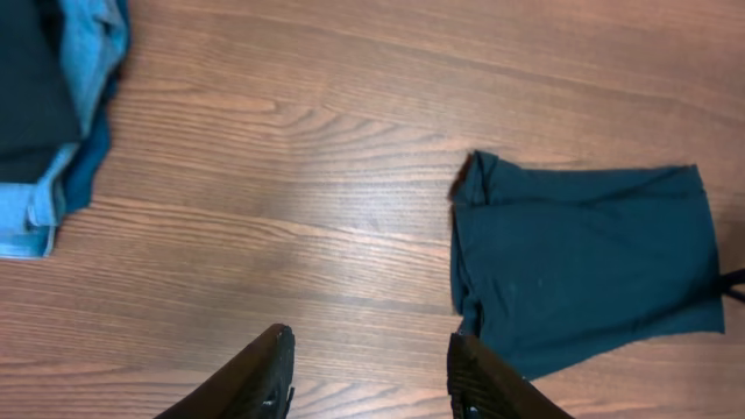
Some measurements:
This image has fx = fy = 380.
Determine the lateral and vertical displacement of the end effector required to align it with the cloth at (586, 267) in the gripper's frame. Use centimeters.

Right: 24.8 cm, then down: 18.1 cm

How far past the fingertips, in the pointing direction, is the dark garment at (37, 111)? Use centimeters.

20.0 cm

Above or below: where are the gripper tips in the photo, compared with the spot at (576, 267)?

Below

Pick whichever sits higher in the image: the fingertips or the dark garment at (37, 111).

The dark garment at (37, 111)

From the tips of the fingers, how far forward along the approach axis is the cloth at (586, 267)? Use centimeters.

29.5 cm

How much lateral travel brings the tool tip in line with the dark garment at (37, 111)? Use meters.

Left: 0.240 m

